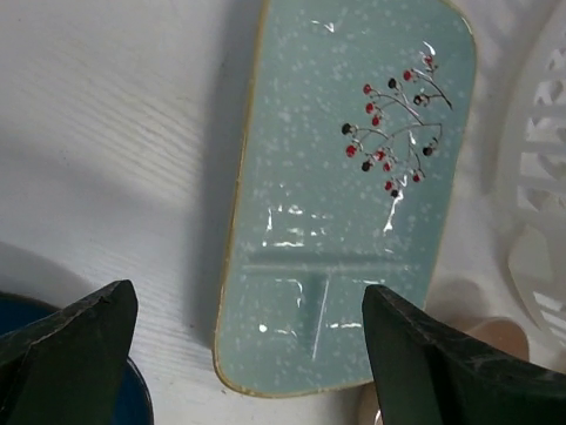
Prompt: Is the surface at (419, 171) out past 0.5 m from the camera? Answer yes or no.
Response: no

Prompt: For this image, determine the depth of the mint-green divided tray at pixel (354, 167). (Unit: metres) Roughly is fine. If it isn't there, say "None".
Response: around 0.27 m

